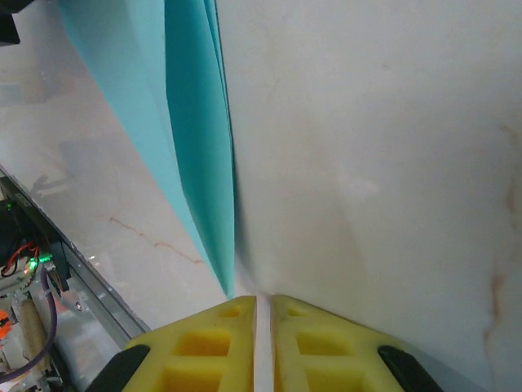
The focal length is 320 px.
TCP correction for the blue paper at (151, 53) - left by 4 centimetres, up by 7 centimetres
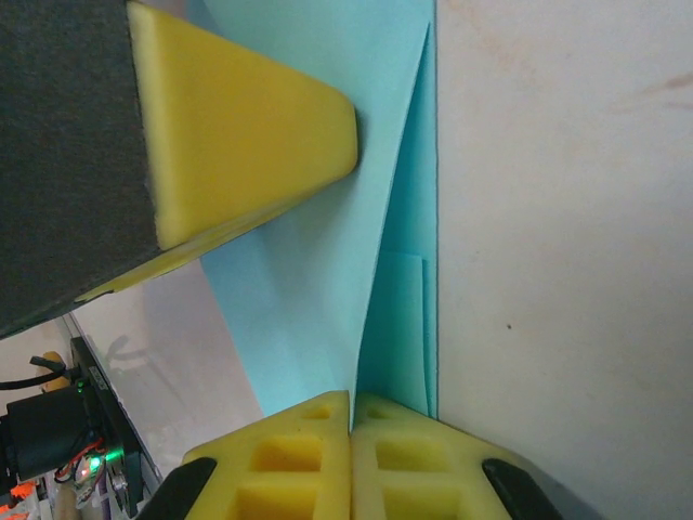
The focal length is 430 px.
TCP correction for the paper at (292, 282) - left by 1 centimetre, up by 2 centimetres
